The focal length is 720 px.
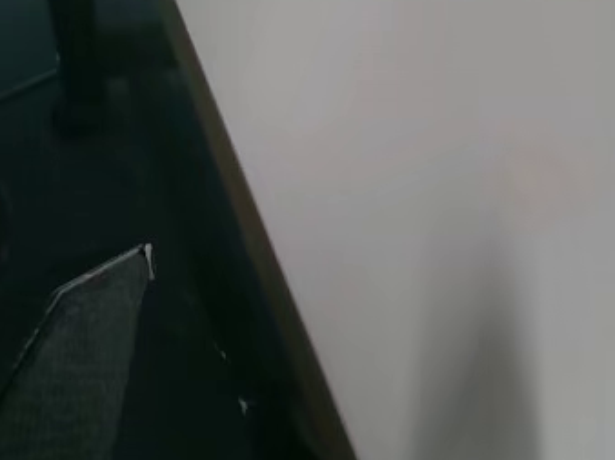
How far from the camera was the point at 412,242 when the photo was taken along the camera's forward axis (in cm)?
14.0

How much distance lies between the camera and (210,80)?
0.154 metres

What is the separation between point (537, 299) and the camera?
0.137m

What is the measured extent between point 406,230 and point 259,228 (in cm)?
2.9

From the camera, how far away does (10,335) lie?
7.1 centimetres

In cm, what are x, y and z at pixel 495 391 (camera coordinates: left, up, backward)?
(-3.4, -2.9, -12.8)

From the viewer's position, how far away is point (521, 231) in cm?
14.5

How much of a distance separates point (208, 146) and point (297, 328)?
1.98 inches

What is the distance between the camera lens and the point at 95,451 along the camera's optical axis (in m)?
0.083

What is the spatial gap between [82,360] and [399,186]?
0.270 feet

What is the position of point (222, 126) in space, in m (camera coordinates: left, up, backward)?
(0.017, 0.022, -0.151)

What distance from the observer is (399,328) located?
5.16 inches

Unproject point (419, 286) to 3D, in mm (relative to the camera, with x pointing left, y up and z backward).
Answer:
(-21, -10, -136)

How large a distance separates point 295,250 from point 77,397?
0.063 metres

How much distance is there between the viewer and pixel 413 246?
14.0 cm

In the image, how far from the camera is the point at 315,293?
0.132 meters
